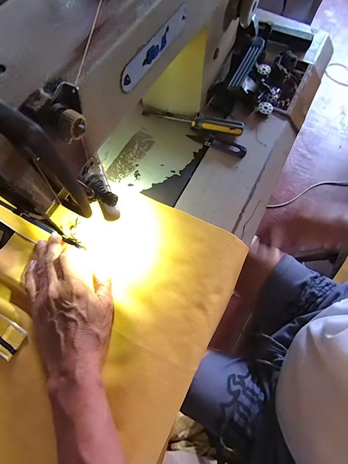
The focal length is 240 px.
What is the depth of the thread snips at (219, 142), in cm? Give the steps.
Edges: (186, 134), (245, 155)
Actual size across the view: about 10.2 cm
Size in pixels = sqrt((245 - 186)^2 + (155 - 134)^2) = 63 px
Distance = focal length * actual size / size in pixels = 240 * 10.2 / 63 = 38.9 cm
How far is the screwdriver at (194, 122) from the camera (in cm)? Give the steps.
Edges: (142, 114), (243, 129)
Actual size across the view: about 17.1 cm
Size in pixels = sqrt((243 - 142)^2 + (129 - 114)^2) = 102 px
Distance = focal length * actual size / size in pixels = 240 * 17.1 / 102 = 40.2 cm
